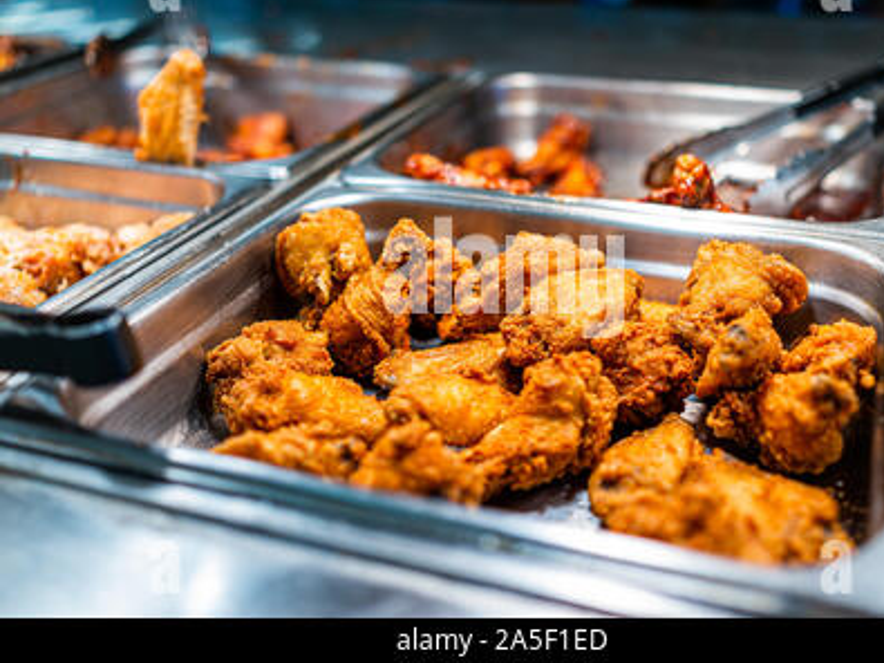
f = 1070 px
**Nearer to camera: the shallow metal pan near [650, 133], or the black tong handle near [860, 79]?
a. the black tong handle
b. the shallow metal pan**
a

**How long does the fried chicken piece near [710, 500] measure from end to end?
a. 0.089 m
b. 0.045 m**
a

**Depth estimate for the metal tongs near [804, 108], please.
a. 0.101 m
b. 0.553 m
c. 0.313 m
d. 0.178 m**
b

